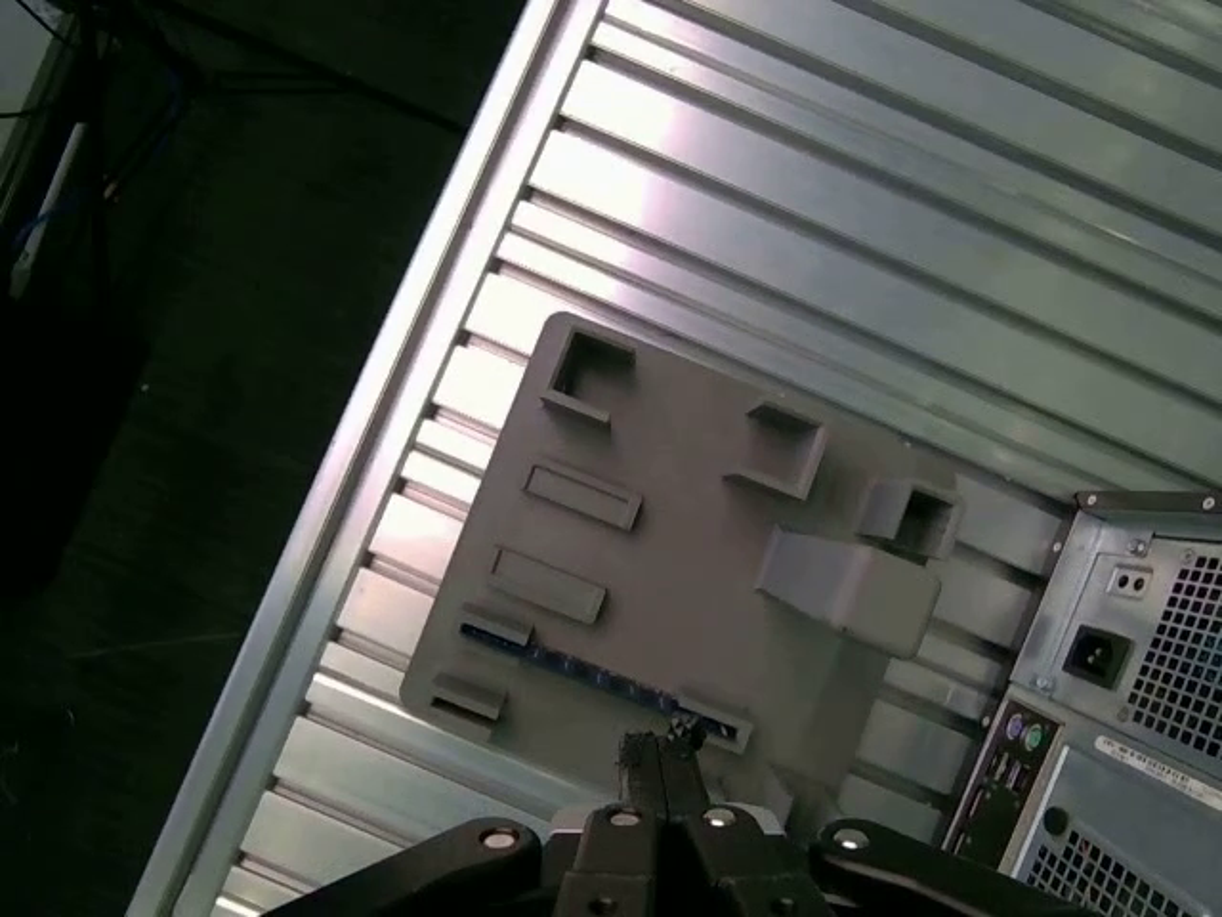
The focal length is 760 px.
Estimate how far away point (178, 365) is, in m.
1.189
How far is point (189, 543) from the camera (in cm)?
118.3
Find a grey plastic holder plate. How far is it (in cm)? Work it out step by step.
Position in the image: (600, 606)
Opposite edges: (475, 503), (887, 664)
Size in the image = sqrt((887 - 475)^2 + (664 - 503)^2) = 442 px
Physical size ≈ 21.7 cm
Depth = focal length * physical size / size in the image = 760 * 21.7 / 442 = 37.3 cm
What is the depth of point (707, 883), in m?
0.100
